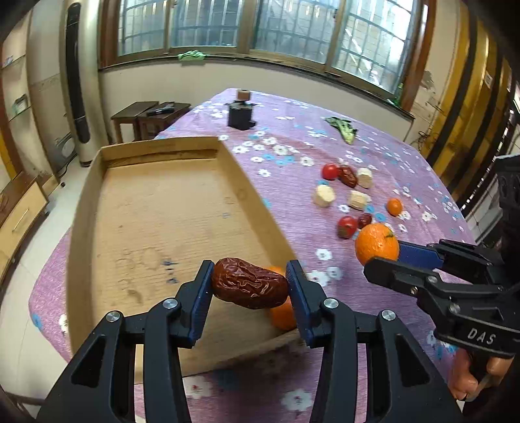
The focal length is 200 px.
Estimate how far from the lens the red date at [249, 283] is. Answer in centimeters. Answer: The red date at [249, 283] sits about 10.1 cm away.
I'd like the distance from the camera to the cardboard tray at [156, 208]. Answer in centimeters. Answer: Close to 22.7 cm.
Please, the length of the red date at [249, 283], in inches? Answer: It comes to about 1.7 in.
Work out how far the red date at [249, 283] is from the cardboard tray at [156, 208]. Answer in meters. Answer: It's about 0.176 m.
